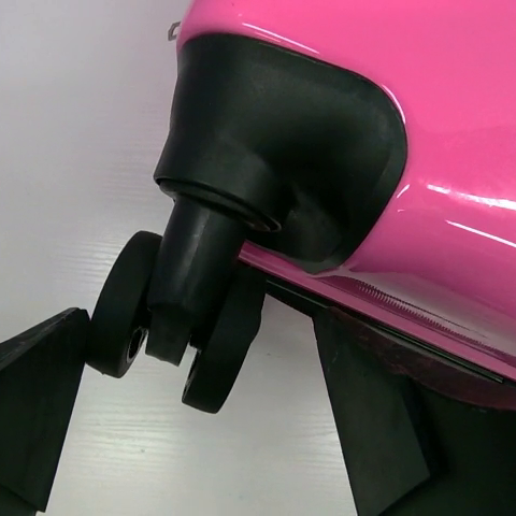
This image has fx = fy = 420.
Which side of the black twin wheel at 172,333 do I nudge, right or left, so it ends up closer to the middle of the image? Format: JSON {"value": "left"}
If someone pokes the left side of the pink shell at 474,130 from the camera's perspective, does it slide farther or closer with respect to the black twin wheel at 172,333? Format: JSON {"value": "farther"}
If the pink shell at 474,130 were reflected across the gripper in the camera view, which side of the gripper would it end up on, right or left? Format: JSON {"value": "left"}
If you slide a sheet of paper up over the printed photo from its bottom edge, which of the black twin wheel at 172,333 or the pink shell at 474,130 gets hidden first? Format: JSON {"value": "the black twin wheel"}
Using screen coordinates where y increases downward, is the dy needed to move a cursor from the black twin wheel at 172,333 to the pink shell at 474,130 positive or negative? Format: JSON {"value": "negative"}
